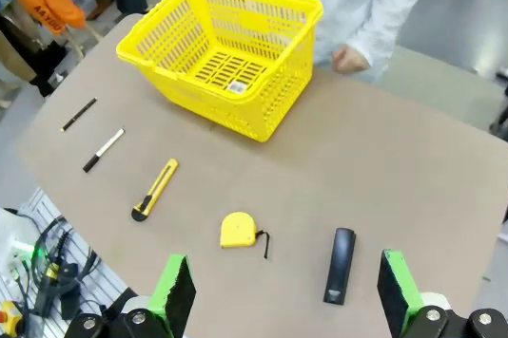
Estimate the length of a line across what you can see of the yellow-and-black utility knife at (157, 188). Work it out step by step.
Actual size ≈ 14.2 cm
Edges: (134, 220), (177, 162)
Size in pixels = √((177 - 134)² + (220 - 162)²) = 72 px
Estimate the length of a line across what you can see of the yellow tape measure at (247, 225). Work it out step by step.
Actual size ≈ 5.4 cm
Edges: (243, 246), (250, 215)
Size in pixels = √((250 - 243)² + (246 - 215)²) = 32 px
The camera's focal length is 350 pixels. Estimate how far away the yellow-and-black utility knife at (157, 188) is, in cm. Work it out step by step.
Depth = focal length · actual size / size in pixels = 350 · 14.2 / 72 = 69.0 cm
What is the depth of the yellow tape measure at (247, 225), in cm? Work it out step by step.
Depth = focal length · actual size / size in pixels = 350 · 5.4 / 32 = 59.1 cm
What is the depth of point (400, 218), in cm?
54.3
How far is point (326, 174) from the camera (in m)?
0.623
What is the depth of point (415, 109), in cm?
62.8
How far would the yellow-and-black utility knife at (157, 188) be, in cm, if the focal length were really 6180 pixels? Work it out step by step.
Depth = focal length · actual size / size in pixels = 6180 · 14.2 / 72 = 1218.8 cm
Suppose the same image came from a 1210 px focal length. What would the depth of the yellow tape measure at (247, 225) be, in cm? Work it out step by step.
Depth = focal length · actual size / size in pixels = 1210 · 5.4 / 32 = 204.2 cm
